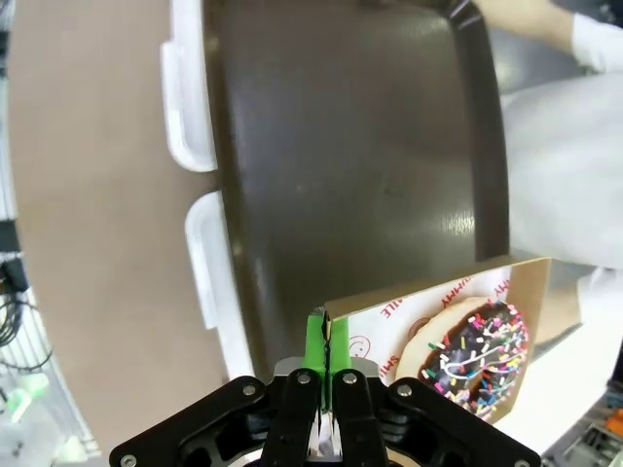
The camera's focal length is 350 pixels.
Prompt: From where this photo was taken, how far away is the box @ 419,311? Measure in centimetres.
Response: About 16.7 cm

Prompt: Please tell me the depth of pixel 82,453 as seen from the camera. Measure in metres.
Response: About 0.562 m

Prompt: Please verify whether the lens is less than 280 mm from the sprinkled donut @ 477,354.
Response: Yes

